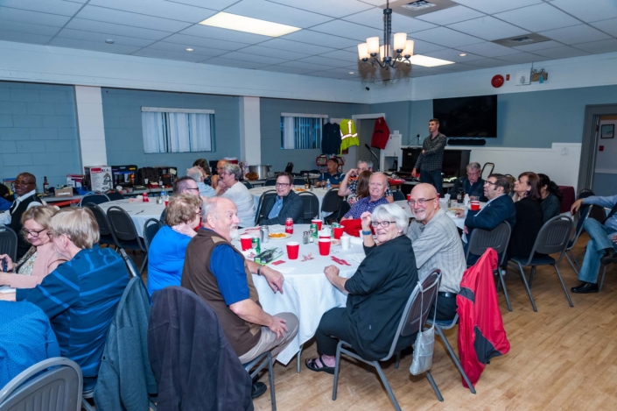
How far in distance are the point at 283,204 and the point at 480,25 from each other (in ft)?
11.3

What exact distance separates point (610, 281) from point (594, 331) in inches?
64.3

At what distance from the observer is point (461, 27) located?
5.25m

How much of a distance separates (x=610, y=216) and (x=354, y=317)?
391 centimetres

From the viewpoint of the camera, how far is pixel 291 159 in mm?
9977

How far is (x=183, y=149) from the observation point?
27.4 ft

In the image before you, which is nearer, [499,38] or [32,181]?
[32,181]

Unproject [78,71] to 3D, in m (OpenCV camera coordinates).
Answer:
(-3.66, -2.13, 6.46)

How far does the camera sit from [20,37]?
5609 millimetres

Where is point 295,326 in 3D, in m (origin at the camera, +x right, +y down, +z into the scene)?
(-0.08, 0.75, 2.52)

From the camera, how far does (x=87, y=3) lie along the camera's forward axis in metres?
4.22

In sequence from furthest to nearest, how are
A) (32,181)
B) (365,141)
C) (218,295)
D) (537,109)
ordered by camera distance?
(365,141) > (537,109) > (32,181) > (218,295)

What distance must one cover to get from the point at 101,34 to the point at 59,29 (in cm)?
50

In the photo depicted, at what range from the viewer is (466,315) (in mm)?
2424

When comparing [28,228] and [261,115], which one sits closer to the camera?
[28,228]

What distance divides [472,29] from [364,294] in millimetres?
4549

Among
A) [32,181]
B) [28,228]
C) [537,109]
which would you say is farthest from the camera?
[537,109]

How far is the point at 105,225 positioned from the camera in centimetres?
463

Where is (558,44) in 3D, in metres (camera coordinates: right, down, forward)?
(3.84, -2.47, 6.24)

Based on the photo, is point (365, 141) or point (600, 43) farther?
point (365, 141)

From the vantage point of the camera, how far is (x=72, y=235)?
201 centimetres

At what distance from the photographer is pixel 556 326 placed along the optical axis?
12.0 ft

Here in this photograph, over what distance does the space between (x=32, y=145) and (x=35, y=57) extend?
140 centimetres
